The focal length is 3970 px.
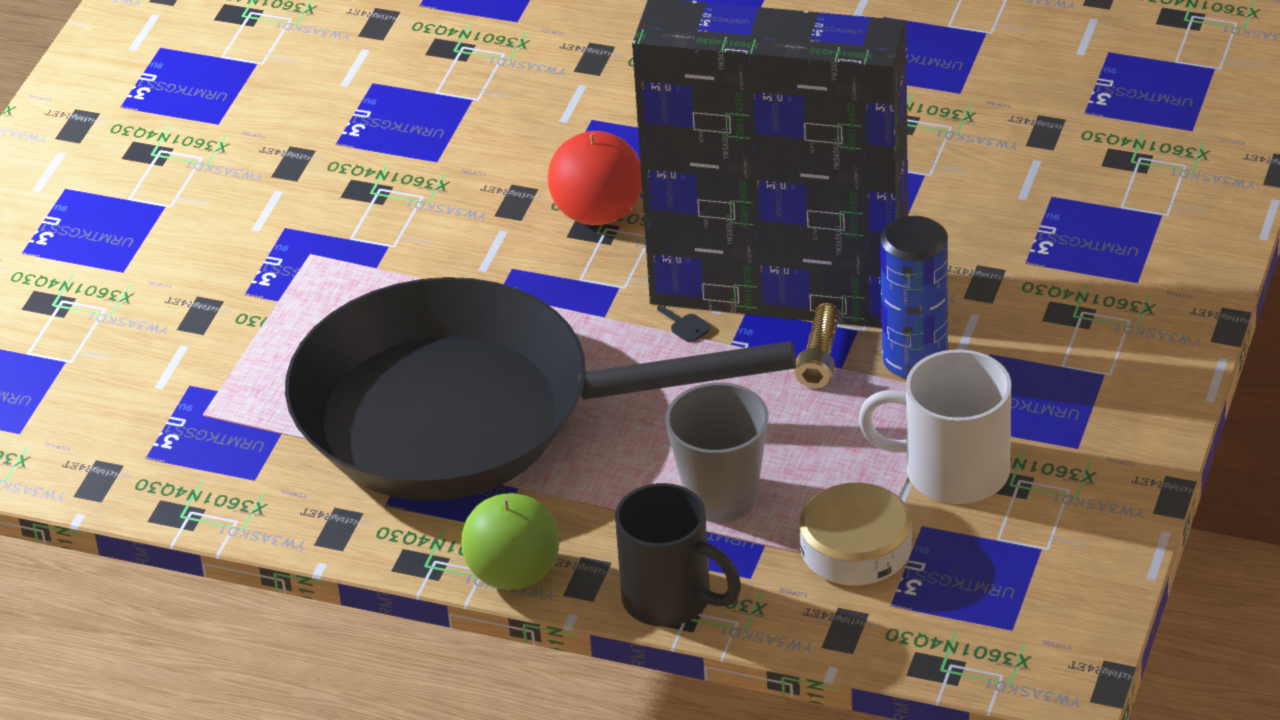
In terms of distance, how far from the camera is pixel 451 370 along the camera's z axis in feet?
10.543

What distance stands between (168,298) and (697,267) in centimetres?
44.7

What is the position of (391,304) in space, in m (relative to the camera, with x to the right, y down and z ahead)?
(-0.203, -0.045, 3.233)

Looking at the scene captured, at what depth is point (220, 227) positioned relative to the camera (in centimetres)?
337.2

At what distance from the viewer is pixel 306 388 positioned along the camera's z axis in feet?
10.409

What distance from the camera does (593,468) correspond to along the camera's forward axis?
3.125 meters

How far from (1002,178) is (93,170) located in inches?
30.91

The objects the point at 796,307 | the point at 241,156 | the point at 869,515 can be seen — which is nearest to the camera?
the point at 869,515

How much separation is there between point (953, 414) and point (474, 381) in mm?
391

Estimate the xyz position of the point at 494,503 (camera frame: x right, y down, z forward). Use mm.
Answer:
(-110, 109, 3006)

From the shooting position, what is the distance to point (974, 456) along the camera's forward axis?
304.1 cm

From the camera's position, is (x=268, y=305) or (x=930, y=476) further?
(x=268, y=305)

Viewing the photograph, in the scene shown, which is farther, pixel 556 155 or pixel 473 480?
pixel 556 155

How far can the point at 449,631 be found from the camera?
4199 millimetres

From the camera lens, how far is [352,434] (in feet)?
10.377

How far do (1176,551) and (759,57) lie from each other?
49.7cm

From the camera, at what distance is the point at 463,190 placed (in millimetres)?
3392

